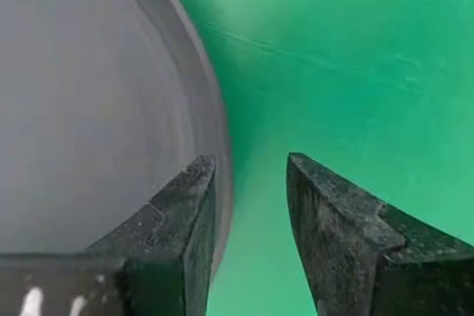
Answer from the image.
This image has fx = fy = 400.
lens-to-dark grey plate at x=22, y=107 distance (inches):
5.8
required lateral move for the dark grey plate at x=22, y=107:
left
